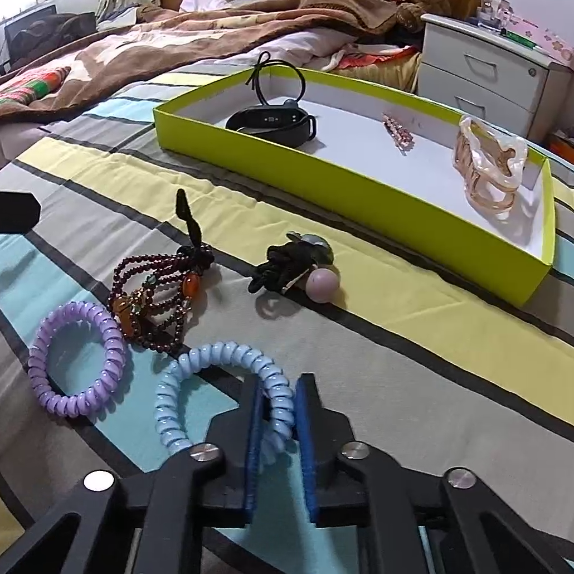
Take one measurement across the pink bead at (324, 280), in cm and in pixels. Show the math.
Real size ≈ 1.5 cm
Edges: (312, 299), (331, 270)
Apparent size = √((331 - 312)² + (299 - 270)²) = 35 px
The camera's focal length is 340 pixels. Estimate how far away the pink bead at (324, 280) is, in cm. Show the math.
Depth = focal length × real size / apparent size = 340 × 1.5 / 35 = 14.6 cm
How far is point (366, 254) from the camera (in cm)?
17.0
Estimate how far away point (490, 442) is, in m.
0.110
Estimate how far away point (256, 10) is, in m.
1.026
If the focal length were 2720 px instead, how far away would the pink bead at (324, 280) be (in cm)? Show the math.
Depth = focal length × real size / apparent size = 2720 × 1.5 / 35 = 116.6 cm
